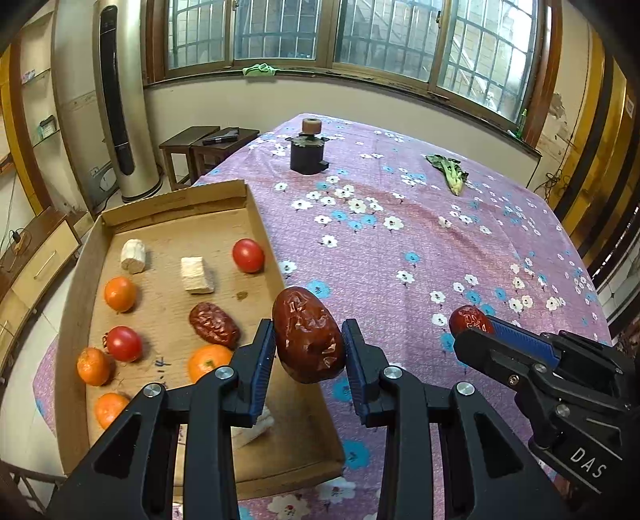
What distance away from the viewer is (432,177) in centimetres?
46.4

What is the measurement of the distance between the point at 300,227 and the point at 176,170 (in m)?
1.627

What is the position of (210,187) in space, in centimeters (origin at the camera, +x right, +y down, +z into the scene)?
(-11.7, -9.0, 27.1)

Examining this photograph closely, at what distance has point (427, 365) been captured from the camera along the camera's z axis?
0.632 ft

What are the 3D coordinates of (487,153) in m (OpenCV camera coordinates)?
(1.026, -0.625, 1.032)

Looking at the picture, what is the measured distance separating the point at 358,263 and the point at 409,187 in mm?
231

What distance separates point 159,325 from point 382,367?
188 millimetres

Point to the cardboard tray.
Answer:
[263, 223]

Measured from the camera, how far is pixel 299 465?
12.6 cm

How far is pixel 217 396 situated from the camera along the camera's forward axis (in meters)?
0.066

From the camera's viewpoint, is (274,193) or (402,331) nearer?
(402,331)

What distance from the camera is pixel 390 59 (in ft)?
3.406

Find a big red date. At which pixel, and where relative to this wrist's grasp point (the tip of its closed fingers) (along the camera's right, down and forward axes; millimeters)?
(308, 335), offset (0, -4, -29)

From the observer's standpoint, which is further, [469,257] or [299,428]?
[469,257]

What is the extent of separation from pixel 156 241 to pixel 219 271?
0.328 feet

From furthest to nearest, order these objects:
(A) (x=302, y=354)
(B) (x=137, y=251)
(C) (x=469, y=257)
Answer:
(C) (x=469, y=257)
(B) (x=137, y=251)
(A) (x=302, y=354)

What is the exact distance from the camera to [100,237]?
0.726 ft

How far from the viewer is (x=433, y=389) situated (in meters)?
0.071

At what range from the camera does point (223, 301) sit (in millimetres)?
210
